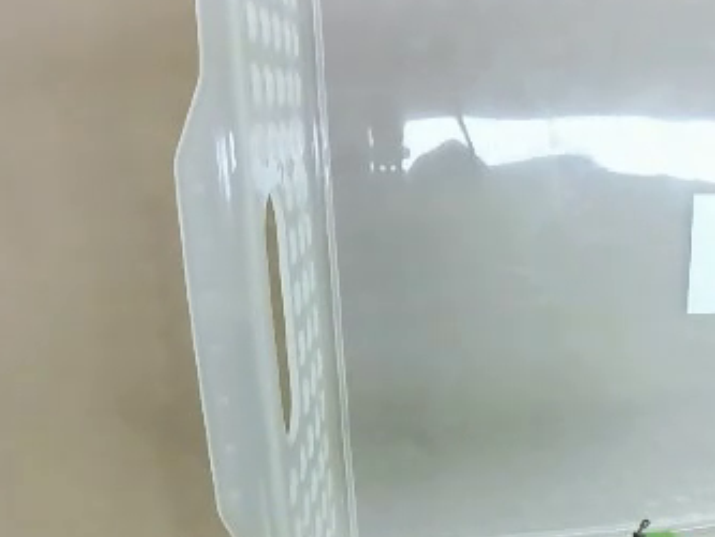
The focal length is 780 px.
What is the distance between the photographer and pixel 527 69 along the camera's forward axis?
7.92 inches

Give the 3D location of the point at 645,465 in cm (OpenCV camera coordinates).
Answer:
(8.9, 6.0, 22.3)

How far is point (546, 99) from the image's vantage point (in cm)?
20.3

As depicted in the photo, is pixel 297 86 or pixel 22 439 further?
pixel 22 439

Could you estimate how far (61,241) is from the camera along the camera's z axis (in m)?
0.21

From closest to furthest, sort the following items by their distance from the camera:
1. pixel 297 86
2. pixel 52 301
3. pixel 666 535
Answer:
pixel 666 535, pixel 297 86, pixel 52 301

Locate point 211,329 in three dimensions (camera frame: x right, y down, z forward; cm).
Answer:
(-2.7, 1.1, 14.0)

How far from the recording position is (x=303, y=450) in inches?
7.22

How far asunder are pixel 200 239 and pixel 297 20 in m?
0.08

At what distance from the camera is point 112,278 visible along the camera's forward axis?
21.6 cm

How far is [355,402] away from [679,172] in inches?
4.47

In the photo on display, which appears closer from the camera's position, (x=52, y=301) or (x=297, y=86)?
(x=297, y=86)

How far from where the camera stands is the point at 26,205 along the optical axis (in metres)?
0.21

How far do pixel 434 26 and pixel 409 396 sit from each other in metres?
0.10

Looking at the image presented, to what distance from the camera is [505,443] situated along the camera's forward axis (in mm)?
222

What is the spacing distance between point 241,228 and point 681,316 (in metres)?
0.14

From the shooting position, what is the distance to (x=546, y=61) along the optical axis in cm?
20.1

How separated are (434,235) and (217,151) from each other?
89 mm

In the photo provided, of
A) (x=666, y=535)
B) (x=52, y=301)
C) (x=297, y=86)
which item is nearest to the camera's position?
(x=666, y=535)

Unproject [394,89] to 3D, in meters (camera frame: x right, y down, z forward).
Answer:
(0.009, -0.048, 0.203)

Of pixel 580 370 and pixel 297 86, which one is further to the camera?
pixel 580 370

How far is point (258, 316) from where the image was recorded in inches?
5.62

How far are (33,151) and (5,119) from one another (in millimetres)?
13
